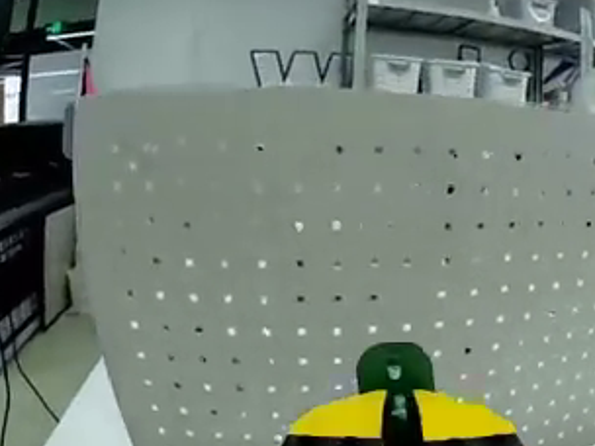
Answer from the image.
What depth does the camera see the surface at [564, 206] at?
(A) 58 centimetres
(B) 27 centimetres
(B)

Need to know if the surface at [572, 378] is further from the camera than the surface at [560, 2].
(A) Yes
(B) No
(B)

Tell me the distance from the camera to the surface at [500, 278].
(A) 28 centimetres
(B) 16 centimetres
(C) 93 centimetres
(D) 51 centimetres
(A)

Range to the surface at [271, 32]?
(A) 523 centimetres
(B) 255 centimetres
(B)

What's the distance from my viewpoint to the surface at [274, 198]?
(A) 14 centimetres
(B) 101 centimetres
(C) 53 centimetres
(D) 27 centimetres
(D)

Compute the depth of the surface at [118, 59] in camera coordinates.
(A) 412 centimetres
(B) 249 centimetres
(B)

How far would I have to move to get from the surface at [560, 2] to the surface at [500, 278] in a straight line?
(A) 613 centimetres
(B) 1296 centimetres
(C) 290 centimetres
(D) 137 centimetres
(C)

